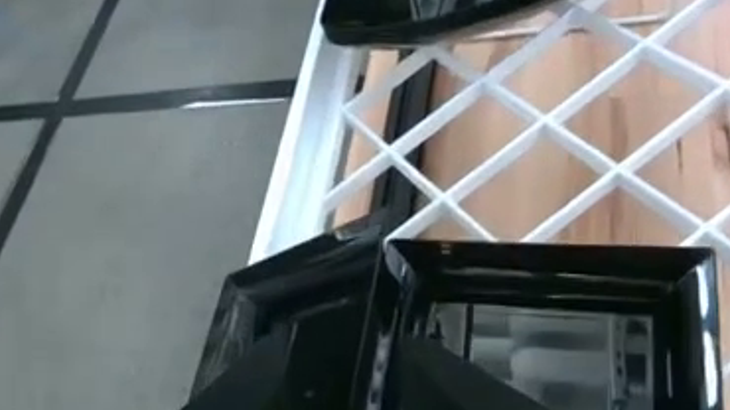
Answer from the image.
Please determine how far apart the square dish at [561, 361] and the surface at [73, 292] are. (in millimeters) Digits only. 1530
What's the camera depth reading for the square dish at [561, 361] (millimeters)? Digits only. 128
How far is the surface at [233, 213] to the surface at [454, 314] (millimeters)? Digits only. 1384
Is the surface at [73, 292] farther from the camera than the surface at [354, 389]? Yes
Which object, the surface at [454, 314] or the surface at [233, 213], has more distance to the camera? surface at [233, 213]
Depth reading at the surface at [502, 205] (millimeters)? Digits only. 345
